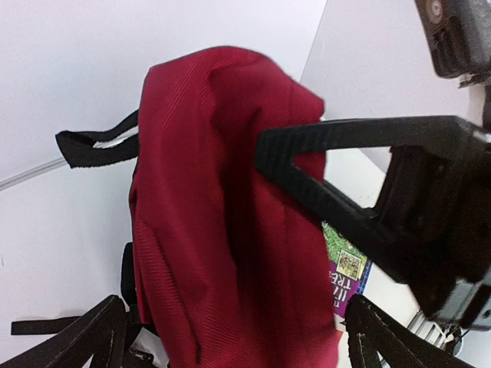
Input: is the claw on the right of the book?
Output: no
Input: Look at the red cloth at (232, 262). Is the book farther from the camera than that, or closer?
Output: farther
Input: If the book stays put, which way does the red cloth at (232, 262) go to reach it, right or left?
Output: right
